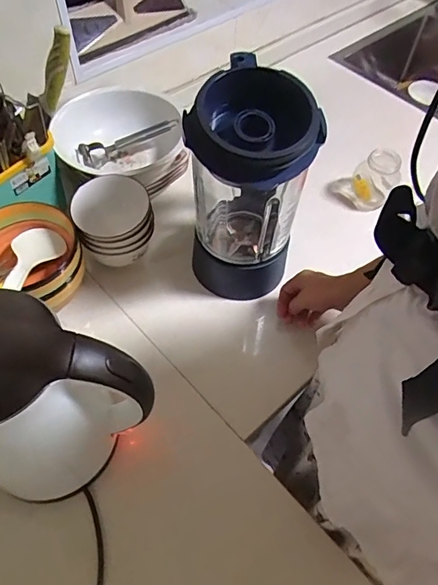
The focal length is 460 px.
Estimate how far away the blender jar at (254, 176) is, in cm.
62.3
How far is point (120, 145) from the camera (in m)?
0.773
